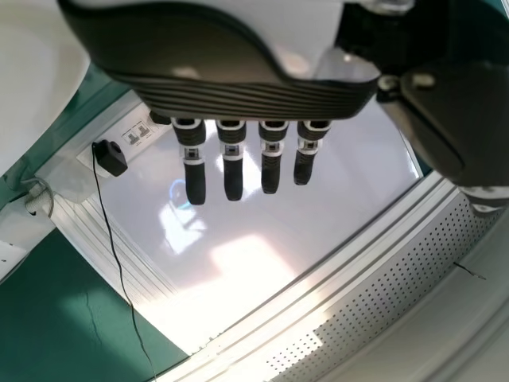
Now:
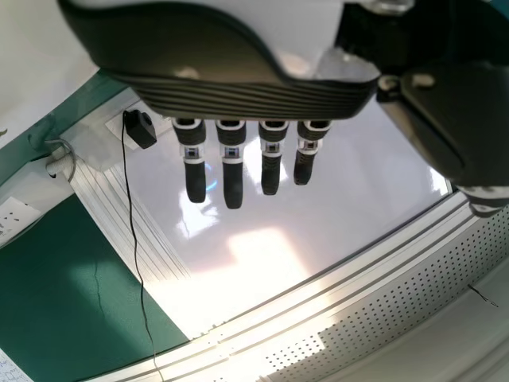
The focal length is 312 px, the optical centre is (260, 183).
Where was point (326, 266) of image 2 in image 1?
[310, 264]
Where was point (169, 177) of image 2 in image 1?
[145, 199]
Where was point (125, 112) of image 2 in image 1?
[93, 143]
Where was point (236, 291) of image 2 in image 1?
[227, 301]
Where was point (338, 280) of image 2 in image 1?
[326, 275]
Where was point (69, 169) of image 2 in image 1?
[48, 204]
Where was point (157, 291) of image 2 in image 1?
[149, 312]
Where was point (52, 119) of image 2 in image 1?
[26, 159]
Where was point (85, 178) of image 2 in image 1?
[64, 211]
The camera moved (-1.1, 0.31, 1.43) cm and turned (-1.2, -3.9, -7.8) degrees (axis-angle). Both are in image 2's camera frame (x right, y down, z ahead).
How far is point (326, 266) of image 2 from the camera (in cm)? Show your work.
In image 1: (310, 264)
Lens distortion: small
With the camera's turn undone = (310, 264) rotated by (1.2, 3.9, 7.8) degrees = (320, 266)
Parallax in x = 320 - 326 = -6 px, too small to triangulate
Estimated depth ≈ 64.4 cm
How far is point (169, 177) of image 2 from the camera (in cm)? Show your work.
In image 1: (145, 199)
Lens distortion: too large to triangulate
Estimated depth ≈ 55.4 cm
